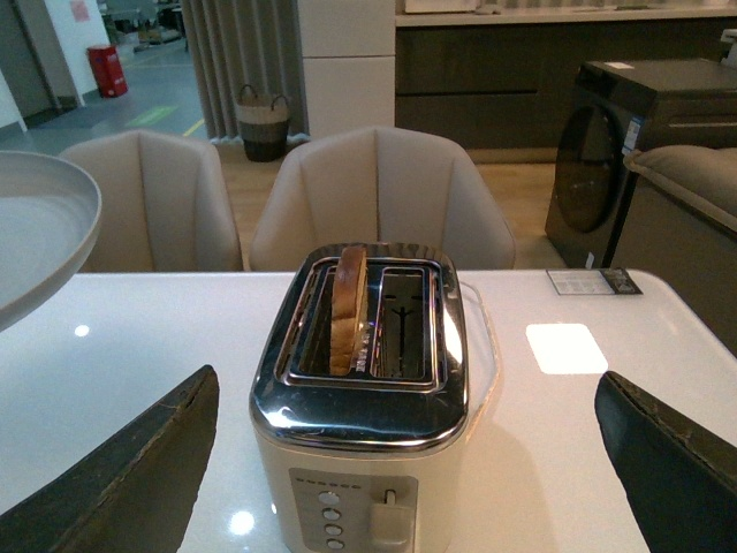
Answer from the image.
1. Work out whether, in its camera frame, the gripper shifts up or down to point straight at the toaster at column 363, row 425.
Down
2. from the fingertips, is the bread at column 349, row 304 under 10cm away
Nope
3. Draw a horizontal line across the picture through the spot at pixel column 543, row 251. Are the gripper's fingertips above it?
Nope
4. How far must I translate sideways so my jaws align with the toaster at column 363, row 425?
1.2cm to the left
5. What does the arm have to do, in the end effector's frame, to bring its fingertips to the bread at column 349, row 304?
2.3cm to the left / 11.8cm down / 21.4cm forward
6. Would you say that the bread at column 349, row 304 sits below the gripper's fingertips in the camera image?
Nope
